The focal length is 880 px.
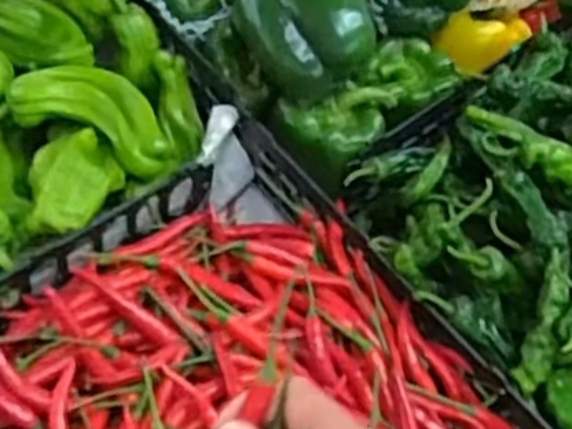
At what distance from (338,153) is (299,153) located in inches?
1.23

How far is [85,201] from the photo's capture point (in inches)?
22.11

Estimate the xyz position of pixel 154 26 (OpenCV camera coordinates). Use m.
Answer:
(-0.100, -0.144, 0.682)

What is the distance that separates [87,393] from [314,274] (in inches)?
6.34

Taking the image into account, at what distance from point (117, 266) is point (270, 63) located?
184mm

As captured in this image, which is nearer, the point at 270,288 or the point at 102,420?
the point at 102,420

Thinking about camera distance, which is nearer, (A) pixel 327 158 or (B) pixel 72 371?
(B) pixel 72 371

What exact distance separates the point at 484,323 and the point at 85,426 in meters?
0.254

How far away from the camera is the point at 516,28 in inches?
30.46

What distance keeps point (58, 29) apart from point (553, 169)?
37.4cm

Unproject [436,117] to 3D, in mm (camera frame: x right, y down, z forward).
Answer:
(121, -78, 702)

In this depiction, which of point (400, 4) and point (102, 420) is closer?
point (102, 420)

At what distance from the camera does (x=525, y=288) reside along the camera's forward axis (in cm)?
58.4

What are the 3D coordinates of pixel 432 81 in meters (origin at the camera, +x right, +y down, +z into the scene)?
(0.119, -0.108, 0.707)

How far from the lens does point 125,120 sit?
23.81 inches

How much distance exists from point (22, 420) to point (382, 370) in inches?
8.14

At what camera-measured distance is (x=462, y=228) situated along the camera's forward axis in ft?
1.981

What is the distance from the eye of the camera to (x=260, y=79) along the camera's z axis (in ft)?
2.216

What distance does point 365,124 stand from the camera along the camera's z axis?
660 mm

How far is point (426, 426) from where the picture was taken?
21.16 inches

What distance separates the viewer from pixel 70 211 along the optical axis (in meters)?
0.556

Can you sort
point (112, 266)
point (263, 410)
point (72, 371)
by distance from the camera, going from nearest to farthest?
point (263, 410) < point (72, 371) < point (112, 266)

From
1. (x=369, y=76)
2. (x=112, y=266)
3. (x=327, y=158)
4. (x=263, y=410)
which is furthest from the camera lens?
(x=369, y=76)
